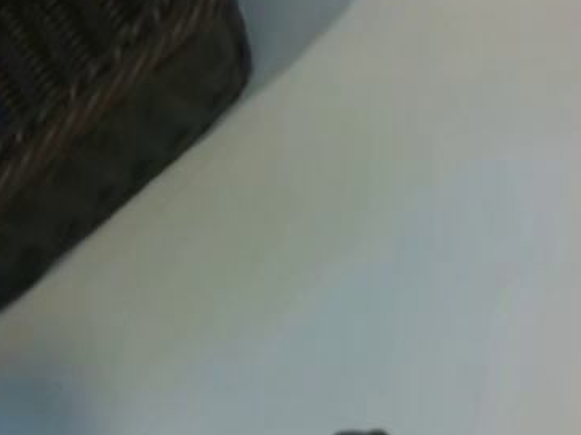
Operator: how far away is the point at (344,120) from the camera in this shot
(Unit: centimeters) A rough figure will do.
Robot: 37 centimeters.
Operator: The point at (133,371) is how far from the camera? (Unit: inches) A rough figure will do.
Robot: 14 inches.
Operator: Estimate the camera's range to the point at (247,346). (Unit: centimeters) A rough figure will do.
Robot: 35 centimeters.
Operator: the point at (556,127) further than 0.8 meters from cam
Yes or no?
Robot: No.
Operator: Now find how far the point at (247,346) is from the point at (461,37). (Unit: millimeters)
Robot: 163 millimeters.
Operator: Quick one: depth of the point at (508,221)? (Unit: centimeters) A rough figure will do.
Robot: 33 centimeters.
